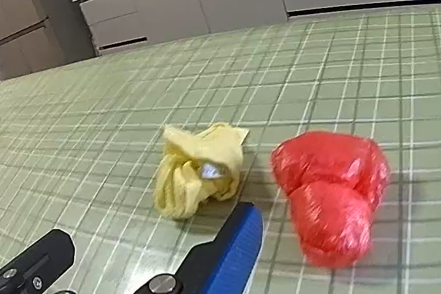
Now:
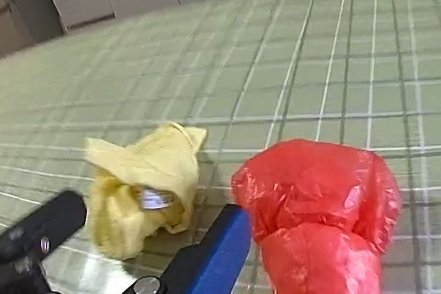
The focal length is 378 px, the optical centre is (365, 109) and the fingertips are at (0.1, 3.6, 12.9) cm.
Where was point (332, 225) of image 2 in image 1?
[339, 183]
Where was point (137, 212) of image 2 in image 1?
[196, 180]
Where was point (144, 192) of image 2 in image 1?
[204, 165]
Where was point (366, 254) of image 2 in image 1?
[362, 204]
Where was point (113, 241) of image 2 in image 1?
[175, 202]
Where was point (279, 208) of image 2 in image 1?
[304, 171]
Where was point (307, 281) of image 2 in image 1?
[320, 217]
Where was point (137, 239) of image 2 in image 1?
[194, 201]
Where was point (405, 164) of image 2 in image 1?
[397, 155]
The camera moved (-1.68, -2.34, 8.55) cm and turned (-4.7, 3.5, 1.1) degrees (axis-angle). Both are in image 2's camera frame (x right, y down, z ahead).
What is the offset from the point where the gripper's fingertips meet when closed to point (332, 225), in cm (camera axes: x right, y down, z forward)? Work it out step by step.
In image 1: (339, 183)
Lens distortion: small
With the camera's turn undone = (339, 183) rotated by (4.7, -3.5, -1.1) degrees = (317, 152)
Parallax in y = 152 - 225 = -73 px
Pixels from centre = 152 - 109 = 43 px
Depth = (focal length * move down - pixels from centre * move ahead) / parallax = (378 * (-2.34) - 43 * 8.55) / (-73) = (-884.52 - 367.65) / (-73) = -1252.17 / (-73) = 17.2 cm
Right of the camera ~ -1.5 cm
Down from the camera ~ 5.4 cm
Offset = (right, down, depth) - fingertips = (-1.5, 5.4, 17.2) - (0.1, 3.6, 12.9) = (-1.6, 1.8, 4.3) cm
Would closing now pinch that exact spot? no
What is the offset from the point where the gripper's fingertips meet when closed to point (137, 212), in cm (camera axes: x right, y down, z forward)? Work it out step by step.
In image 1: (196, 180)
Lens distortion: too large to triangulate
Depth by eye ~ 17.9 cm
Right of the camera ~ -12.9 cm
Down from the camera ~ 5.8 cm
Offset = (right, down, depth) - fingertips = (-12.9, 5.8, 17.9) - (0.1, 3.6, 12.9) = (-13.0, 2.2, 5.0) cm
Would closing now pinch that exact spot? no
